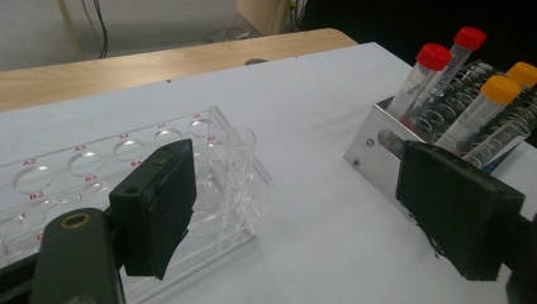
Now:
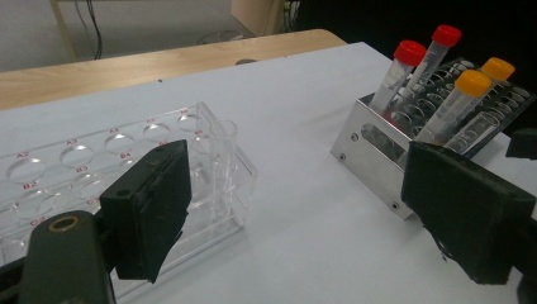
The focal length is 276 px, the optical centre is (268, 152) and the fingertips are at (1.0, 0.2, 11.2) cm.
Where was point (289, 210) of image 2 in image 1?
[302, 219]
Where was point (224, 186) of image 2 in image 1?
[238, 196]
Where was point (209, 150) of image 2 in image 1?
[223, 157]
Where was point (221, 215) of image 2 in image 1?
[232, 224]
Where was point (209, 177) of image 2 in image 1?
[222, 186]
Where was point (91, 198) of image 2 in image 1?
[100, 204]
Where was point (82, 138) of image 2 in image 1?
[91, 144]
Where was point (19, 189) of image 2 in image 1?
[26, 199]
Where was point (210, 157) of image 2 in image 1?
[224, 165]
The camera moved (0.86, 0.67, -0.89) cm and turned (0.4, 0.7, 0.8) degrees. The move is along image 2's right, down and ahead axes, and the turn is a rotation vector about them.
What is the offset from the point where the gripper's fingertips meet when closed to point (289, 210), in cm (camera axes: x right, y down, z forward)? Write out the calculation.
Match in image 1: (302, 219)
Lens distortion: small
With the camera's turn undone = (302, 219) rotated by (-0.4, -0.7, -0.8) degrees = (300, 220)
Shift in x = 300 − 289 = 11 px
Pixels from centre = 300 − 268 = 32 px
Depth = (focal length × move right − pixels from centre × move ahead) ÷ shift = (276 × 0.86 − 32 × (-0.89)) ÷ 11 = (237.36 − (-28.48)) ÷ 11 = 265.84 ÷ 11 = 24.2 cm
Right of the camera = (x − centre x) × depth ÷ focal length = (289 − 268) × 24.2 ÷ 276 = 1.8 cm
Down from the camera = (y − centre y) × depth ÷ focal length = (210 − 152) × 24.2 ÷ 276 = 5.1 cm
From the fingertips = (right, down, depth) − fingertips = (1.8, 5.1, 24.2) − (1.0, 0.2, 11.2) = (0.8, 4.9, 13.0) cm
Would the fingertips close on that exact spot? no
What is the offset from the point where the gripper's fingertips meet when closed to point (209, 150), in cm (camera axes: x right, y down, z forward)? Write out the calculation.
Match in image 1: (223, 157)
Lens distortion: small
With the camera's turn undone = (223, 157) rotated by (-0.4, -0.7, -0.8) degrees = (220, 160)
Shift in x = 220 − 209 = 11 px
Pixels from centre = 220 − 268 = -48 px
Depth = (focal length × move right − pixels from centre × move ahead) ÷ shift = (276 × 0.86 − (-48) × (-0.89)) ÷ 11 = (237.36 − 42.72) ÷ 11 = 194.64 ÷ 11 = 17.7 cm
Right of the camera = (x − centre x) × depth ÷ focal length = (209 − 268) × 17.7 ÷ 276 = -3.8 cm
Down from the camera = (y − centre y) × depth ÷ focal length = (150 − 152) × 17.7 ÷ 276 = -0.1 cm
From the fingertips = (right, down, depth) − fingertips = (-3.8, -0.1, 17.7) − (1.0, 0.2, 11.2) = (-4.8, -0.3, 6.5) cm
Would the fingertips close on that exact spot? no
